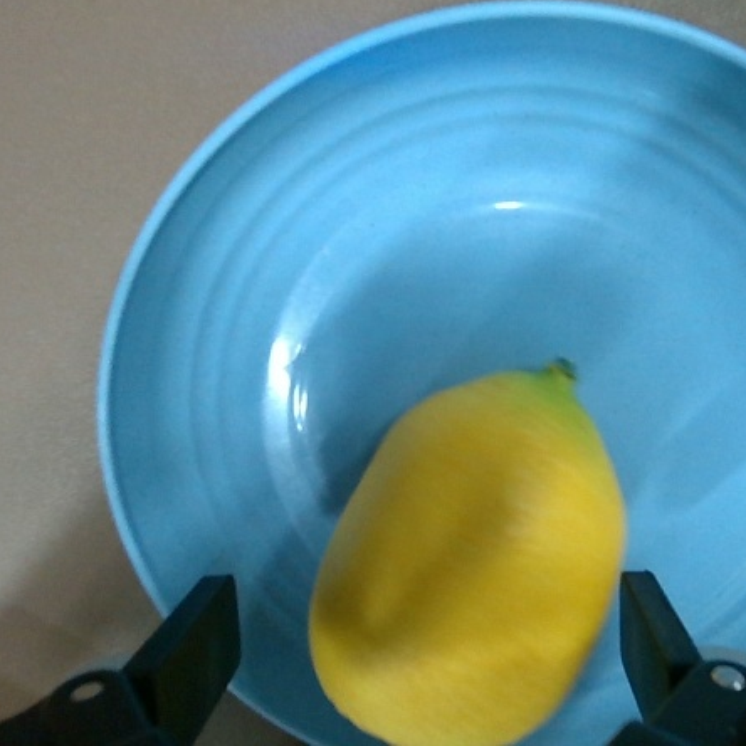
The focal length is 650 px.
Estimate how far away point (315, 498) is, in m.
0.18
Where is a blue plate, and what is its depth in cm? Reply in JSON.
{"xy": [721, 326], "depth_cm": 16.5}
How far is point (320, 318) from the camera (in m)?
0.17
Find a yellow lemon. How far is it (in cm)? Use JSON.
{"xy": [469, 563], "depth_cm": 13.1}
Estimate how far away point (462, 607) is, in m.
0.13
